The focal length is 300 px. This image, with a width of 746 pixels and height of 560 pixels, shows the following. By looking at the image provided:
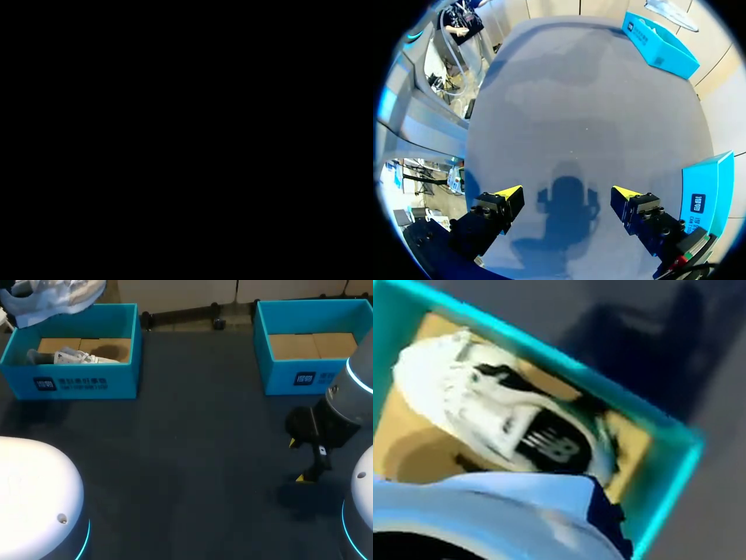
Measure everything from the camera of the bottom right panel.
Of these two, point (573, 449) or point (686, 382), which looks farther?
point (686, 382)

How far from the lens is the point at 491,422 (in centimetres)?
27.4

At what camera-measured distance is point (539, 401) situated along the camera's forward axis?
0.275 m

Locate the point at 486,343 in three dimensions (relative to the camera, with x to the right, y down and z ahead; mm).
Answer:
(-95, -97, 369)

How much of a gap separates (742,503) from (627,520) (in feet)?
0.644

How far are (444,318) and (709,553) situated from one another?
1.627 ft

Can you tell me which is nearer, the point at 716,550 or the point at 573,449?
the point at 573,449

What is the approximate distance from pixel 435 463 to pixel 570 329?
24.5cm

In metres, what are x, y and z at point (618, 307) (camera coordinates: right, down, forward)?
(0.067, -0.146, 0.367)

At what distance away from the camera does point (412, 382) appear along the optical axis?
0.315 meters

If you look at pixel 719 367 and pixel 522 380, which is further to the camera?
pixel 719 367

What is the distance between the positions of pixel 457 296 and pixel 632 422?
29.7 centimetres

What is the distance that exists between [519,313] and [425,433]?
19.6 centimetres

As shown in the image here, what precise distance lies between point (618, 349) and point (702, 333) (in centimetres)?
11.5

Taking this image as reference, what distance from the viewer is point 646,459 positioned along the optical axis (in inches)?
13.51

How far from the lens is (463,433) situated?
293 mm

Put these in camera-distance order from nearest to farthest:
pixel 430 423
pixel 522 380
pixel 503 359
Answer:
pixel 522 380 → pixel 503 359 → pixel 430 423

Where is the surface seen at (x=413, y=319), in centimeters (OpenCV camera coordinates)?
(-20.4, -13.8, 36.1)

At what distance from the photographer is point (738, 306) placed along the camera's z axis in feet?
1.155

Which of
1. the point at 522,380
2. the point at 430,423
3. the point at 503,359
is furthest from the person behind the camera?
the point at 430,423

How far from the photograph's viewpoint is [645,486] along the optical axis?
11.61 inches

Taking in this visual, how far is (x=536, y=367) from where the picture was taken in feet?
1.204

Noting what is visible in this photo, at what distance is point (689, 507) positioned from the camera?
362 mm
